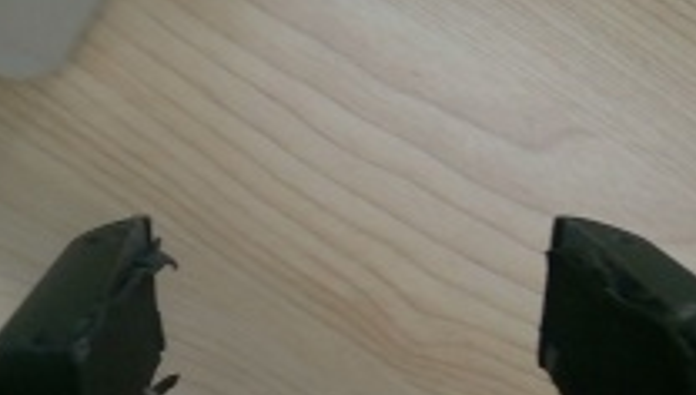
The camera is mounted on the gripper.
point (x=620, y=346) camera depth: 8.4cm
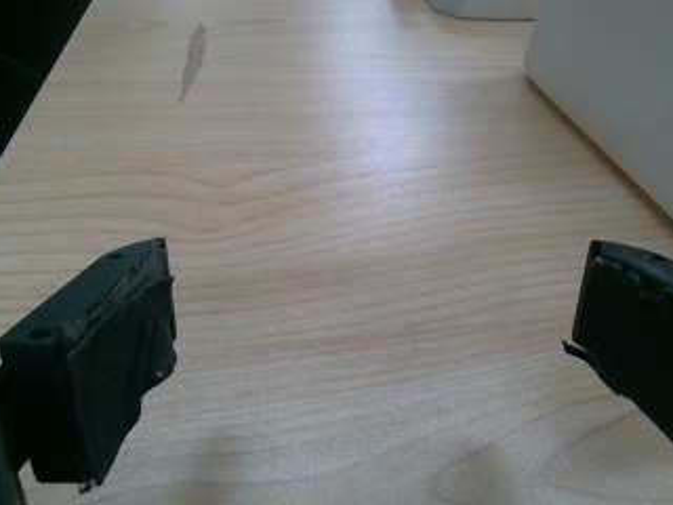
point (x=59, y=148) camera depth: 18.9cm
